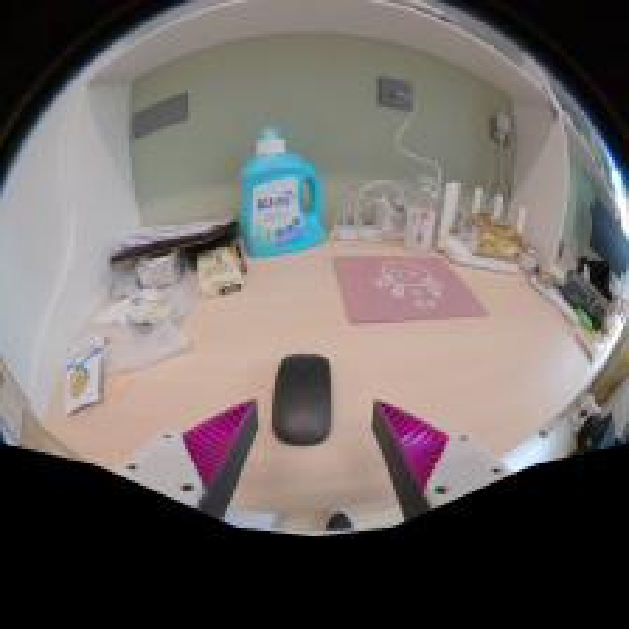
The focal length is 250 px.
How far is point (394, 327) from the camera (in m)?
0.337
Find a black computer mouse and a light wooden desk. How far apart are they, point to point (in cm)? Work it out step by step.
Black computer mouse: at (301, 397), depth ≈ 22.5 cm
Light wooden desk: at (422, 366), depth ≈ 28.1 cm
Gap in the image plane ≈ 14.7 cm
Depth gap = 28.1 - 22.5 = 5.6 cm
Total distance = sqrt(gap in the image plane^2 + depth gap^2) = sqrt(14.7^2 + 5.6^2) = 15.7 cm
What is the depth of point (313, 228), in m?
0.521
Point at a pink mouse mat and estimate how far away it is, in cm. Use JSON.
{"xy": [411, 287], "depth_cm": 41.4}
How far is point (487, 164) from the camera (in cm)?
49.4
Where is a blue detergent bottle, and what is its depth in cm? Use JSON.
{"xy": [276, 197], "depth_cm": 44.1}
